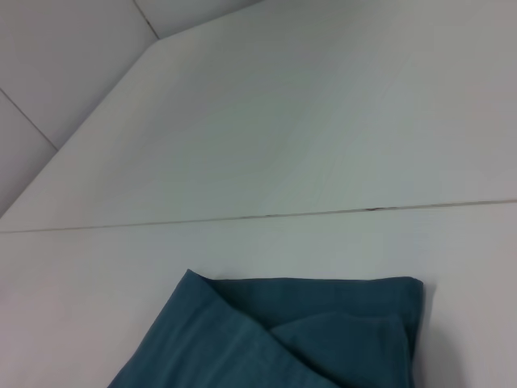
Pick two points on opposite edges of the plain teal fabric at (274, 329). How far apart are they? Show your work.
Real size ≈ 21.3 cm
Opposite edges: (149, 329), (417, 329)
Size in pixels = 417 - 149 = 268 px
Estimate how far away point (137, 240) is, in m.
0.585
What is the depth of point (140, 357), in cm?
38.8
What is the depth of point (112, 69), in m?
1.090
